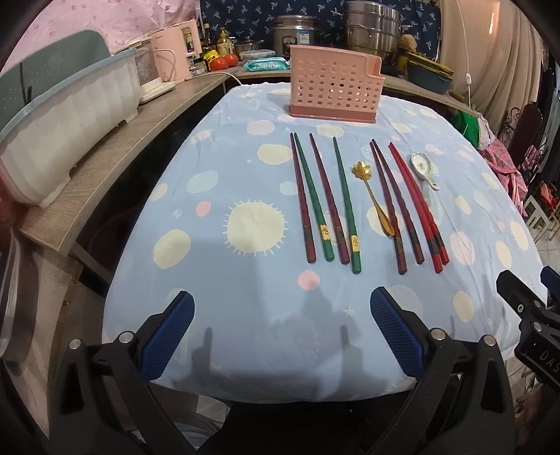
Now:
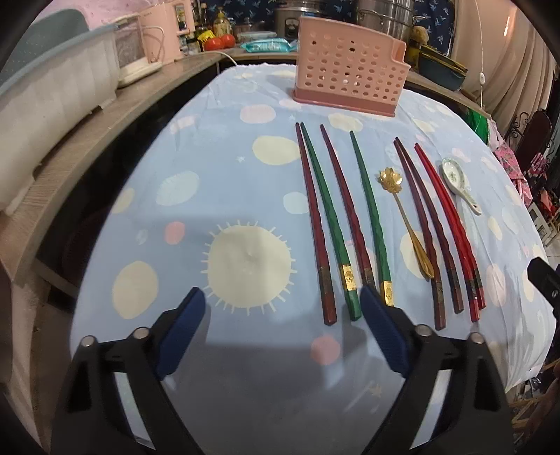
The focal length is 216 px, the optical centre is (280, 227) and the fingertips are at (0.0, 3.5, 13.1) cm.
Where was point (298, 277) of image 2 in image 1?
[289, 233]
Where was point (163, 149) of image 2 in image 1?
[188, 155]
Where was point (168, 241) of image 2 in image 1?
[198, 214]
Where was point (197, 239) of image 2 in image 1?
[219, 212]
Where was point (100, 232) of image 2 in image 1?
[140, 213]
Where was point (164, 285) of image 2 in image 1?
[195, 244]
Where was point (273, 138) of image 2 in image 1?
[272, 145]
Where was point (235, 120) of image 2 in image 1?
[243, 133]
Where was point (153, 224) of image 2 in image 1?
[186, 205]
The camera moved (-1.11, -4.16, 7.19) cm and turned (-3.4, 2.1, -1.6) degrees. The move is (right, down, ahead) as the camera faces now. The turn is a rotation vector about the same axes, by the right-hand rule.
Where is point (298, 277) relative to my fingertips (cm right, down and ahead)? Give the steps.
Match in image 1: (289, 233)
Lens distortion: small
Without the rotation = (289, 233) rotated by (3.4, -2.1, 1.6) degrees = (281, 220)
Shift in y = 220 - 277 = -57 px
Pixels from centre = 220 - 227 = -7 px
Depth = (focal length × move down - pixels from centre × move ahead) / shift = (216 × (-4.16) - (-7) × 7.19) / (-57) = (-898.56 - (-50.33)) / (-57) = -848.23 / (-57) = 14.9 cm
Right of the camera ≈ 1.3 cm
Down from the camera ≈ 3.6 cm
From the fingertips = (right, down, depth) - fingertips = (1.3, 3.6, 14.9) - (0.0, 3.5, 13.1) = (1.3, 0.1, 1.8) cm
Would closing now pinch that exact spot? no
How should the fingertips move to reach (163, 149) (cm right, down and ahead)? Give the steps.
Match in image 1: (188, 155)
Lens distortion: too large to triangulate
Depth ≈ 23.2 cm
Right of the camera ≈ -14.8 cm
Down from the camera ≈ -9.9 cm
From the fingertips = (right, down, depth) - fingertips = (-14.8, -9.9, 23.2) - (0.0, 3.5, 13.1) = (-14.8, -13.4, 10.1) cm
Would closing now pinch that exact spot? no
